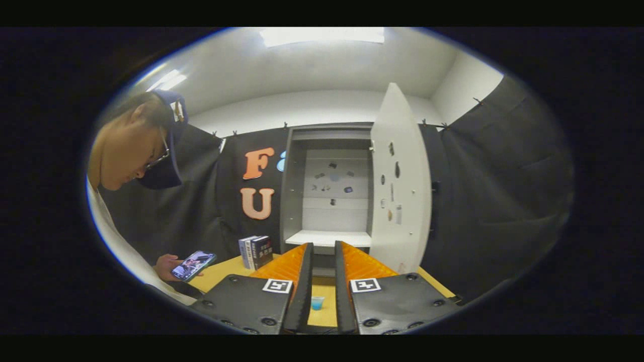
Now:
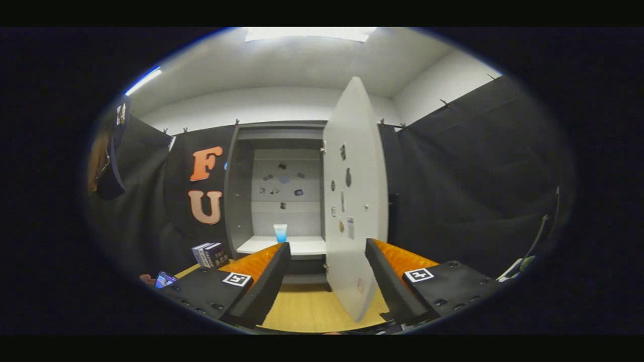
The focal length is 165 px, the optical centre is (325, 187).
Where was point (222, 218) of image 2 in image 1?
[274, 212]
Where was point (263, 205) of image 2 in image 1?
[314, 201]
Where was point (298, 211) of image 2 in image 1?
[347, 207]
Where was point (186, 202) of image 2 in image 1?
[237, 199]
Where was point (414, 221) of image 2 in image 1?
[455, 220]
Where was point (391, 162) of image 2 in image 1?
[434, 161]
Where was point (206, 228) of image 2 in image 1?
[255, 222]
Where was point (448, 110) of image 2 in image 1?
[482, 108]
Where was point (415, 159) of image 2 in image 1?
[456, 158]
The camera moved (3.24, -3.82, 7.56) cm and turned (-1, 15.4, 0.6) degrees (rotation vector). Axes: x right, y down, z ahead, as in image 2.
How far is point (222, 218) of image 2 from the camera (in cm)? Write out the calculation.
Match in image 1: (274, 212)
Lens distortion: too large to triangulate
Depth ≈ 101.2 cm
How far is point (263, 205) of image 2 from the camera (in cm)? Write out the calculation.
Match in image 1: (314, 201)
Lens distortion: small
Corrected for the turn = (314, 201) rotated by (1, -15.4, -0.6) degrees = (268, 199)
Parallax in y = 199 - 205 = -6 px, too small to triangulate
Depth ≈ 91.1 cm
